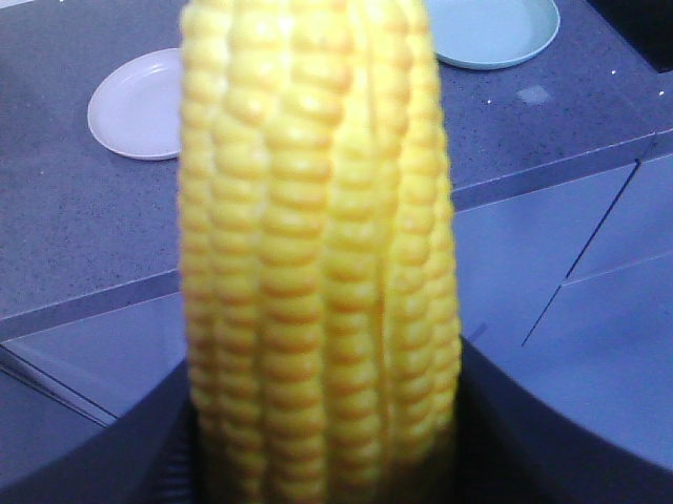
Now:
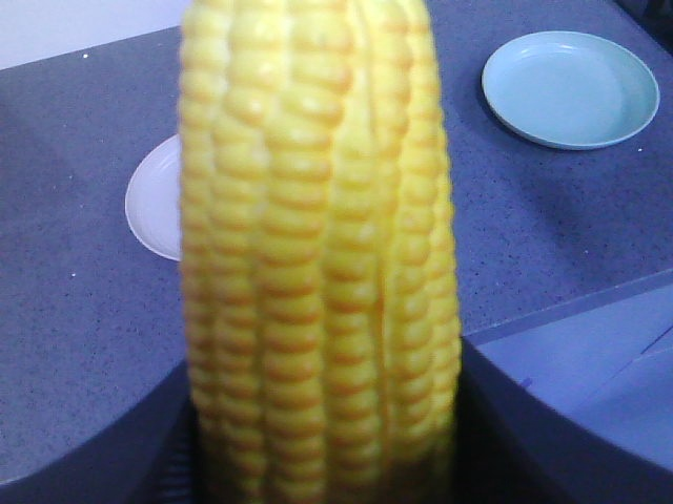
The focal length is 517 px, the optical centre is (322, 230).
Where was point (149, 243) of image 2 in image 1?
[108, 144]
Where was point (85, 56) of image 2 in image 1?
[61, 0]
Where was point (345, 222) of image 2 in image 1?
moved
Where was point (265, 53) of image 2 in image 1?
moved
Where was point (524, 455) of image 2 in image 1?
on the gripper
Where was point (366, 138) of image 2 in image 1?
moved
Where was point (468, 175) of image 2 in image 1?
hidden
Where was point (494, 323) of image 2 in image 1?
hidden
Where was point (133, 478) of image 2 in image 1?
on the gripper
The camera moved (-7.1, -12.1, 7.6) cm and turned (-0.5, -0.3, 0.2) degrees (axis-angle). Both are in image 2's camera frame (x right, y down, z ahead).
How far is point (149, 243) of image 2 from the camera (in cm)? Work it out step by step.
Same point in image 1: (108, 144)
Lens distortion: small
With the camera's turn undone = (108, 144) rotated by (0.5, 0.3, -0.2) degrees = (111, 140)
Parallax in y = 140 - 243 = -103 px
Pixels from centre = 140 - 230 = -90 px
Depth = (focal length · move down - pixels from centre · move ahead) / parallax = (517 · (-12.1) - (-90) · 7.6) / (-103) = (-6255.7 - (-684)) / (-103) = -5571.7 / (-103) = 54.1 cm
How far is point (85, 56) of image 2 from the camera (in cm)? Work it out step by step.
Same point in image 1: (61, 0)
Lens distortion: small
With the camera's turn undone = (61, 0) rotated by (0.5, 0.3, -0.2) degrees = (63, -4)
Parallax in y = -4 - 56 = -60 px
Pixels from centre = -4 - 230 = -234 px
Depth = (focal length · move down - pixels from centre · move ahead) / parallax = (517 · (-12.1) - (-234) · 7.6) / (-60) = (-6255.7 - (-1778.4)) / (-60) = -4477.3 / (-60) = 74.6 cm
